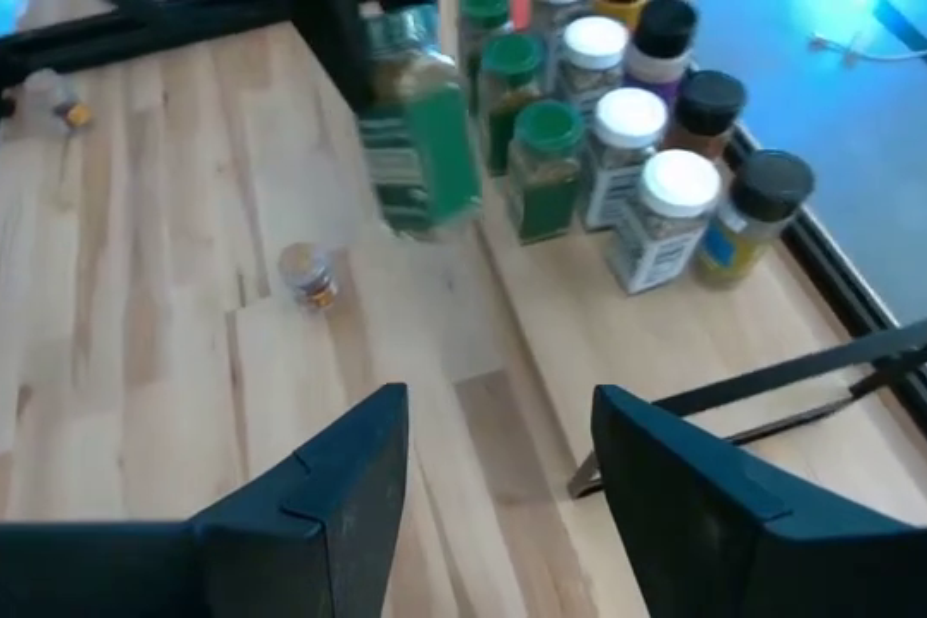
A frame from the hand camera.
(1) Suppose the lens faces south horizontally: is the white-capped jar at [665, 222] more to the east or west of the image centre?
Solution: west
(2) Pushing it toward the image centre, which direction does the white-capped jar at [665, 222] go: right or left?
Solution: left
